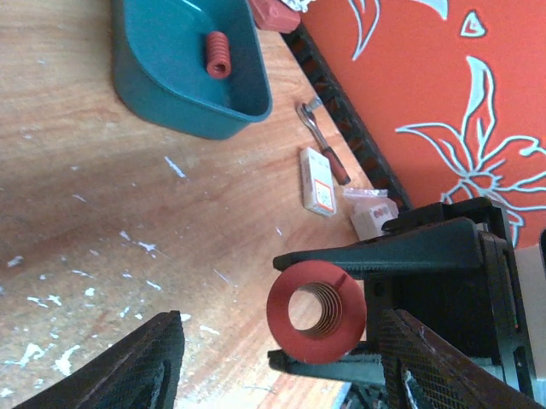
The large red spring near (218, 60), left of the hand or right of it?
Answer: left
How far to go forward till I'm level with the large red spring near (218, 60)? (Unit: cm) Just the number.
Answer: 37.0
